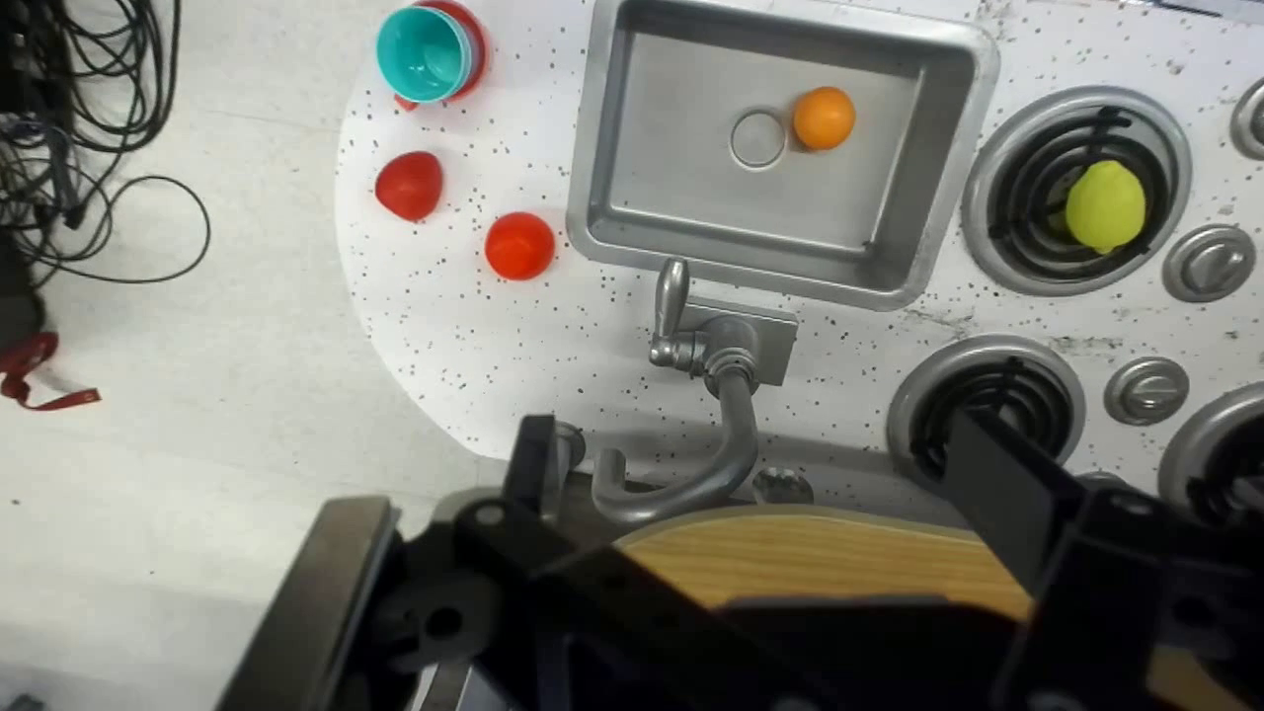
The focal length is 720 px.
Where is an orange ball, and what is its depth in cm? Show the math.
Pixel: (823, 117)
Endpoints: (824, 87), (824, 151)
Apparent size = 151 - 87 = 64 px
True size: about 4.2 cm
Depth = focal length * true size / apparent size = 720 * 4.2 / 64 = 47.2 cm
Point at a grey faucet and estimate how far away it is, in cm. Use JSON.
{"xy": [735, 425], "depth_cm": 40.4}
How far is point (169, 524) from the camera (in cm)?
132.8
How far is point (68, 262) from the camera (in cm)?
113.9
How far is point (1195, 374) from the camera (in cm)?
51.1
